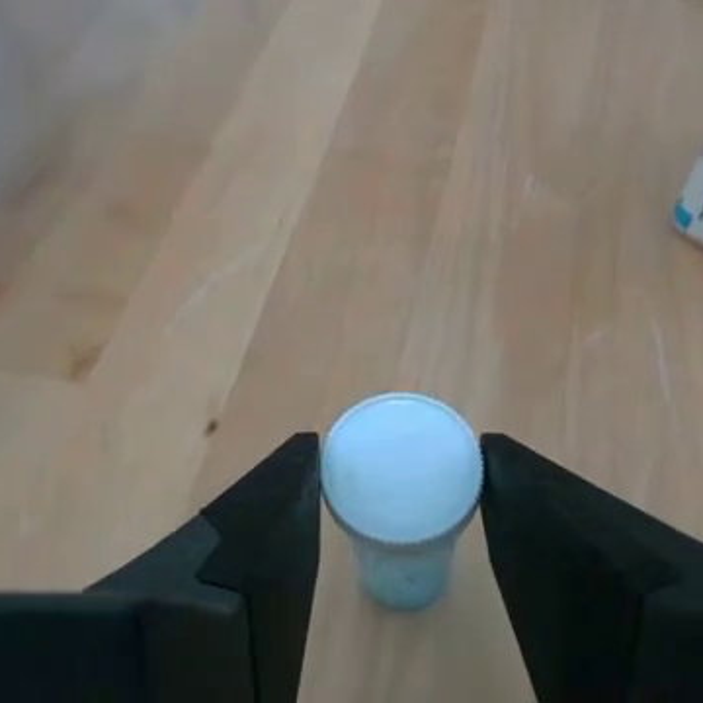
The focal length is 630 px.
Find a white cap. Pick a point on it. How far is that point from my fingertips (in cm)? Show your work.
Where the fingertips would meet: at (395, 468), depth ≈ 11.0 cm
White cap: at (403, 465), depth ≈ 10.2 cm
Ahead = object depth - fingertip depth = 10.2 - 11.0 = -0.8 cm
Right of the fingertips ≈ 0.1 cm
Down from the fingertips ≈ -0.2 cm
Straight-line distance = √(ahead² + right² + down²) = √((-0.8)² + 0.1² + (-0.2)²) = 0.8 cm
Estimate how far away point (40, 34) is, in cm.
31.3
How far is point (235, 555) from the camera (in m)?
0.065
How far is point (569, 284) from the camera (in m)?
0.195
